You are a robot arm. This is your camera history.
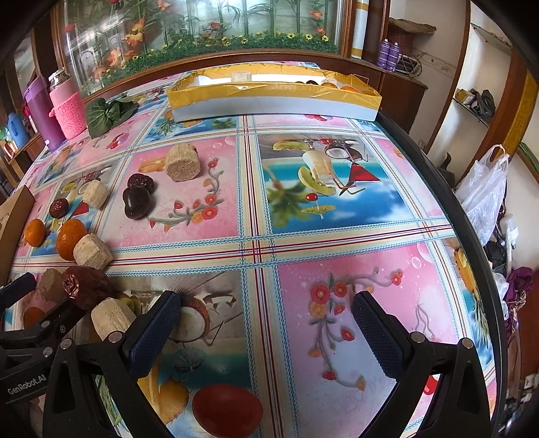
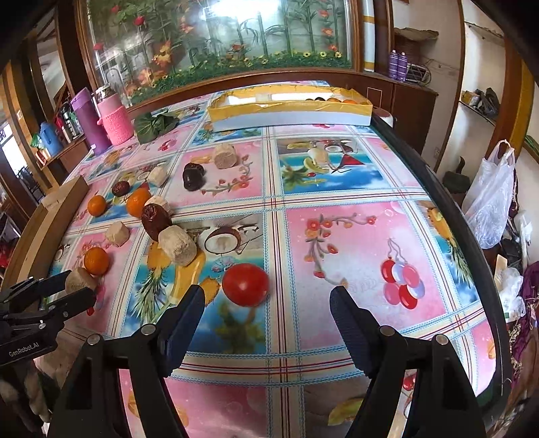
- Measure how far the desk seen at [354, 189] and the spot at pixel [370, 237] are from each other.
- 0.066 meters
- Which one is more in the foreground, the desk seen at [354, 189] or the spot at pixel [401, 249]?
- the spot at pixel [401, 249]
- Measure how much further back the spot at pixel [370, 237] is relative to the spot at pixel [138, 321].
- 0.030 meters
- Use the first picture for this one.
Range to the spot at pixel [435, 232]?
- 0.140 meters
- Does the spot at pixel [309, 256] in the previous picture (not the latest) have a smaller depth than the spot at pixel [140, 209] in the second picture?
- yes
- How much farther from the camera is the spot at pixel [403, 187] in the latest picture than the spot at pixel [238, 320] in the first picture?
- 0.095 meters
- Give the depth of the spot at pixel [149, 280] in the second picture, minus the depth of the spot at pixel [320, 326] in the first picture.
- 0.058 meters
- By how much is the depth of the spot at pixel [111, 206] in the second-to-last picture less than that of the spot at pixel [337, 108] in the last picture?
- 0.135 meters
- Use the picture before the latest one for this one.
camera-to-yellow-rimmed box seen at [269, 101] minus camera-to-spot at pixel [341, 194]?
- 0.062 meters
